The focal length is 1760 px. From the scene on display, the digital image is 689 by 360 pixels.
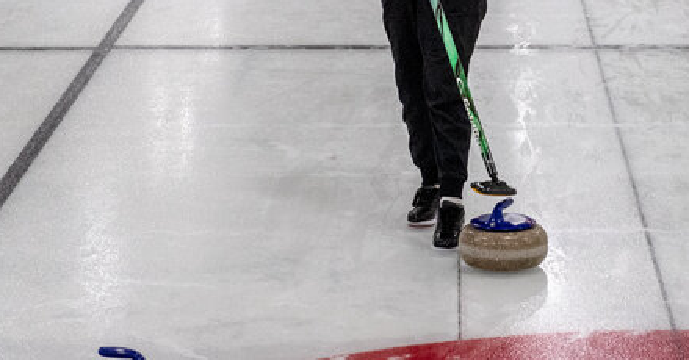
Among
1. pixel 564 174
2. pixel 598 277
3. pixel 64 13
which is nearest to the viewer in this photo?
pixel 598 277

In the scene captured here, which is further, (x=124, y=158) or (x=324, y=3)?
(x=324, y=3)

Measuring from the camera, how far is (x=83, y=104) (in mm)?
6894

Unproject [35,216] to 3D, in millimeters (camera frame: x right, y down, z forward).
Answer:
(-974, 115, 5655)

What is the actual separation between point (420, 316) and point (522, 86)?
2.40 m

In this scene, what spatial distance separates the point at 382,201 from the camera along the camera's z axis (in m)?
5.77

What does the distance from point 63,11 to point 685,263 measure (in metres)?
4.14

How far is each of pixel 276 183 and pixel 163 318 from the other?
122 centimetres

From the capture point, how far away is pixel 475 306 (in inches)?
190

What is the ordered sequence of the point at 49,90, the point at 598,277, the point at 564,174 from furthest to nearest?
the point at 49,90, the point at 564,174, the point at 598,277

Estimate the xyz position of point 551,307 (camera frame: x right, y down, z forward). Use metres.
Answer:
(0.57, 0.35, 4.80)

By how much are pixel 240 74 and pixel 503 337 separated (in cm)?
294

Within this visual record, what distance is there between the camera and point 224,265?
5221 millimetres

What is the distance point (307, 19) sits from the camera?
8.16 meters

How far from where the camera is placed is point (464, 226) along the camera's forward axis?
5.28 metres

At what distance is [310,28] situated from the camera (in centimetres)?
799

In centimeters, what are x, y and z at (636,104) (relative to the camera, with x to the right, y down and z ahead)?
(113, -29, 677)

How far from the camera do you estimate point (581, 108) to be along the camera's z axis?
672 cm

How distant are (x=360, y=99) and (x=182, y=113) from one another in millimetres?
699

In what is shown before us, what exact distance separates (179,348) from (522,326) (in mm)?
900

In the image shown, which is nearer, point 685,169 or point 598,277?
point 598,277

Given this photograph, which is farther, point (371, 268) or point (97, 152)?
point (97, 152)

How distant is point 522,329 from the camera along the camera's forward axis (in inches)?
183
